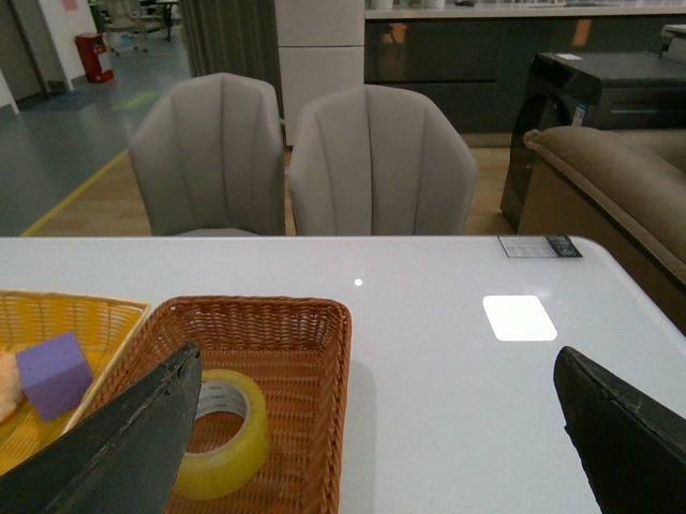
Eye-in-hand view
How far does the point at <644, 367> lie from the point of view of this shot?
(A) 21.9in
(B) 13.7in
A
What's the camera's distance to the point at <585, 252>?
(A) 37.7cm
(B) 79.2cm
B
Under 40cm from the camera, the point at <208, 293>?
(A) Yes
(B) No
B
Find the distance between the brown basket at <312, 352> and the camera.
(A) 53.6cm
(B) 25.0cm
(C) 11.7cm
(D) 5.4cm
A
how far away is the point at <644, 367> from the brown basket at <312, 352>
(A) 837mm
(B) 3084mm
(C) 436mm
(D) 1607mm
C
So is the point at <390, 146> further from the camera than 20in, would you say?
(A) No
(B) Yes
B
